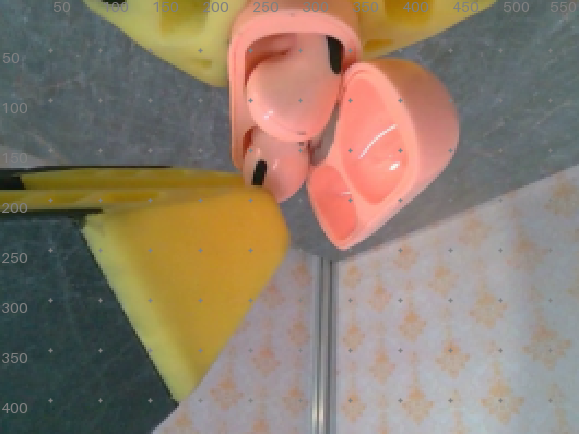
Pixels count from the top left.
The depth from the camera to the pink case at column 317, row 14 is six centimetres.
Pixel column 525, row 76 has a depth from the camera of forty-three centimetres.
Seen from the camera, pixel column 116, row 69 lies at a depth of forty-six centimetres.
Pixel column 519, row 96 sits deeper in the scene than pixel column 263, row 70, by thirty-nine centimetres.
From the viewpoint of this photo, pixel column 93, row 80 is forty-eight centimetres away.
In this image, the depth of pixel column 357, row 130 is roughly seven centimetres.
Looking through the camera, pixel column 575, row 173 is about fifty-six centimetres away.
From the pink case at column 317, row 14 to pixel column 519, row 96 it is forty-eight centimetres.
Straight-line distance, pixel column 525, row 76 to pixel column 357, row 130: forty-four centimetres.
